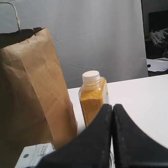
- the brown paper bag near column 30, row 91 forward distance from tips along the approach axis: 6.2 inches.
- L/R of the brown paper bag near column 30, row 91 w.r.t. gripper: Left.
